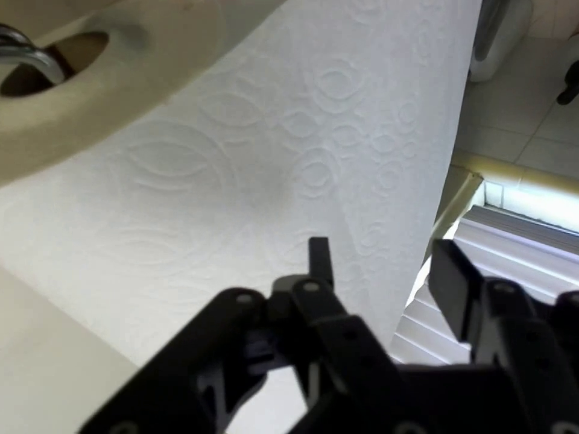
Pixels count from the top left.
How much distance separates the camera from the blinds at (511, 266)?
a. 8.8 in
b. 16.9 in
b.
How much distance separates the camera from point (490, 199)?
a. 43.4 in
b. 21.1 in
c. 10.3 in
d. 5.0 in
b.
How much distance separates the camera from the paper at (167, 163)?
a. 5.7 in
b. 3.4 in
a.
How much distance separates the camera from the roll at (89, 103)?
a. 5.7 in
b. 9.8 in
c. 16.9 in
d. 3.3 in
a.
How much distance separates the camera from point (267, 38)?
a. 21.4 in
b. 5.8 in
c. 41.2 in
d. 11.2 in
b.
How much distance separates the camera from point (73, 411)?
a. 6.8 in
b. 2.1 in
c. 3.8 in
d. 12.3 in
d.
